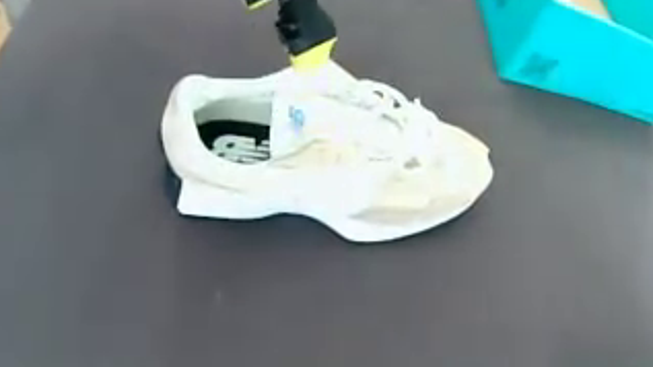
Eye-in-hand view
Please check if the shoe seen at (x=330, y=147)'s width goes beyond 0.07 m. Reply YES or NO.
YES
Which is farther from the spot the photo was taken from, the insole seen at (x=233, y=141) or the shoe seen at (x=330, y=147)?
The insole
